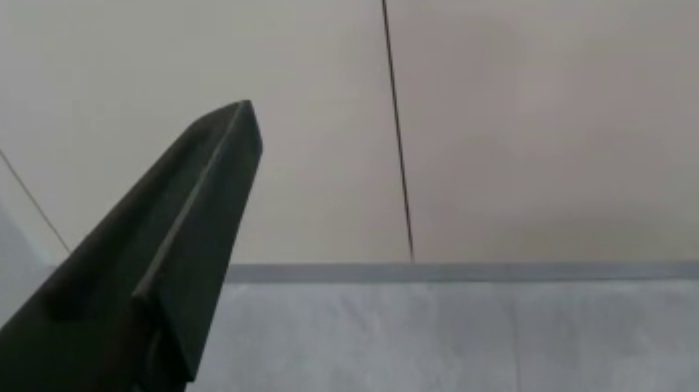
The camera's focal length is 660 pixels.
- Compare the depth of the surface at (x=677, y=121) and the floor near (x=515, y=361). Which is farther? Format: JSON
- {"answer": "floor near (x=515, y=361)"}
- I need to know if the surface at (x=67, y=43) is closer than 420 mm to the camera. Format: JSON
- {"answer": false}
- Camera distance of the surface at (x=683, y=223)? Report lengths in millimeters. Format: JSON
- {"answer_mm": 667}
- From this vantage point, how far off is the surface at (x=481, y=211)? Report lengths in millimeters. Format: JSON
- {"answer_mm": 679}
- Estimate depth: the surface at (x=267, y=3). Report lengths in millimeters. Format: JSON
- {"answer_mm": 514}
- Camera distance of the surface at (x=351, y=91)? Report lengths in millimeters. Format: JSON
- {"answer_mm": 573}
- How far away does the surface at (x=373, y=85) sit from the point where this was shot? Report lengths in millimeters. Format: JSON
- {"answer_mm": 565}
- For the log: distance between the surface at (x=481, y=211) and the floor near (x=515, y=361)? Report lengths in millimeters. Format: JSON
- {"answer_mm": 202}
